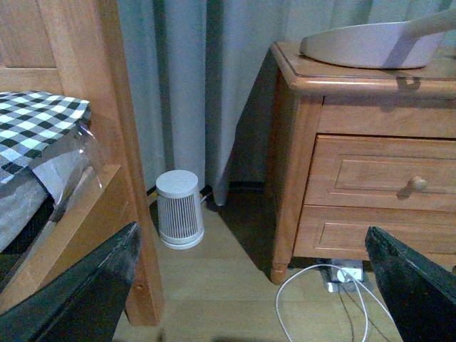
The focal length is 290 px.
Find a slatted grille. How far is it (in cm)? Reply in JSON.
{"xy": [179, 209], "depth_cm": 77.1}
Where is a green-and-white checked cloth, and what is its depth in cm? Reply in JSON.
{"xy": [35, 121], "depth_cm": 29.1}
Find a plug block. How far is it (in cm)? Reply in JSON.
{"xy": [344, 276], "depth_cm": 72.5}
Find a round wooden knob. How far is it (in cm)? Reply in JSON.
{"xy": [417, 184], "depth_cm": 49.9}
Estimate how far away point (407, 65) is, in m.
0.472
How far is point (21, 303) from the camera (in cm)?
6.8
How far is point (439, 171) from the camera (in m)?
0.496
